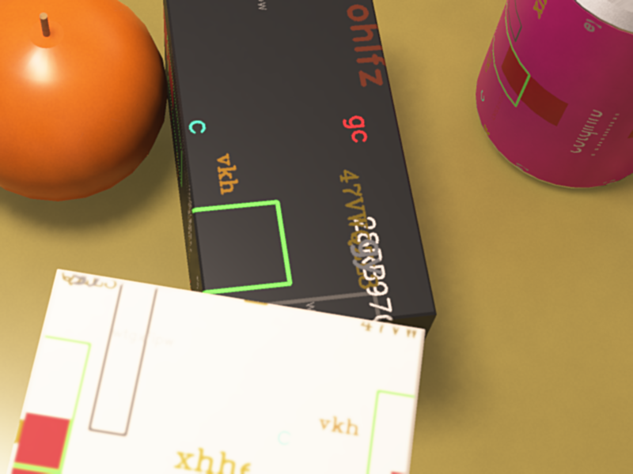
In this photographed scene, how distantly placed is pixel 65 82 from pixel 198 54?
44 mm

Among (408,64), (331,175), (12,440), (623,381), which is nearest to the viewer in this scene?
(331,175)

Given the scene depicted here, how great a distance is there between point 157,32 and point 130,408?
0.977 feet

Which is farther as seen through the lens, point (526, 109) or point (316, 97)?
point (526, 109)

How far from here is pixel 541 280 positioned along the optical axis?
0.476m

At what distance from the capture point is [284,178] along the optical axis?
0.403 metres

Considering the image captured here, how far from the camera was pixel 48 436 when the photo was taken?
229 mm

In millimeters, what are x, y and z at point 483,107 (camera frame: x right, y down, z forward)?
(64, -49, 491)

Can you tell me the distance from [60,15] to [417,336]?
227 mm

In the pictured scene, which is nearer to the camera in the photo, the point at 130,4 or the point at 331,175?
the point at 331,175

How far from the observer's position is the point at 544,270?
478 millimetres

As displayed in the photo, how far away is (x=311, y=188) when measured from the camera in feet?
1.318

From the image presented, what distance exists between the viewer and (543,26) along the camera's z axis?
16.64 inches

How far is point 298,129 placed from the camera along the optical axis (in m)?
0.410

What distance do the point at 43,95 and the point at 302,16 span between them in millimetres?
89

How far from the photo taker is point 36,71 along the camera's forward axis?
1.360ft

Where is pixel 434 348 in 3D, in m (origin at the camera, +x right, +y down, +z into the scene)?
(0.042, 0.040, 0.461)
